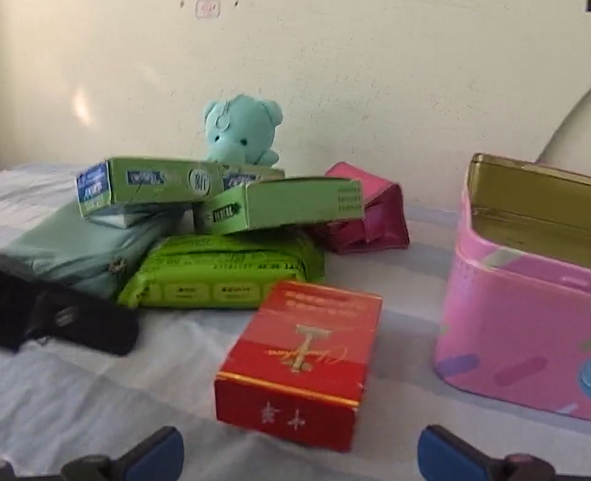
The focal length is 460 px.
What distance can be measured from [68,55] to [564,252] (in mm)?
700

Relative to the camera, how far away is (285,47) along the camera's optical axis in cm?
48.6

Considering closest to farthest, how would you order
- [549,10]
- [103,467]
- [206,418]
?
[103,467] → [206,418] → [549,10]

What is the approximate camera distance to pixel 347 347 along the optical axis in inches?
7.35

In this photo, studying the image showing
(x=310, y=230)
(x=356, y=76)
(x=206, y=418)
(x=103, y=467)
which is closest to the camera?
(x=103, y=467)

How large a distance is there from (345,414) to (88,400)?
118 millimetres

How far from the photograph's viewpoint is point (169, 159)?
304mm

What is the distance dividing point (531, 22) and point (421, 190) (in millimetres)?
222

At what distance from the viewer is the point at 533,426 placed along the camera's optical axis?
170 millimetres

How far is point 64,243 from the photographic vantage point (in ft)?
0.91

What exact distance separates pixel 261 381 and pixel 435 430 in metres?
0.07

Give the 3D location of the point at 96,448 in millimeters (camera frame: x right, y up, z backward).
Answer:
(-83, -81, -160)

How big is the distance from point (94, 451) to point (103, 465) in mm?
95

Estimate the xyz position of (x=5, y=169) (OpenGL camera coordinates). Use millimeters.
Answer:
(-547, 161, -742)

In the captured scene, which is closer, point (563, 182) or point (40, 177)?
point (563, 182)

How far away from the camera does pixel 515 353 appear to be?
17.6 cm

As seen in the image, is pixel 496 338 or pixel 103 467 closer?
pixel 103 467

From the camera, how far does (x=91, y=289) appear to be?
241mm

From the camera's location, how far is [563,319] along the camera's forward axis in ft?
0.53

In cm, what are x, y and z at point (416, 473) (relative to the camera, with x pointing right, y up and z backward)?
(4.6, -8.5, -15.0)

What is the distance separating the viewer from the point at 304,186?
268mm

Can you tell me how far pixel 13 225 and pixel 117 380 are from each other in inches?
12.22
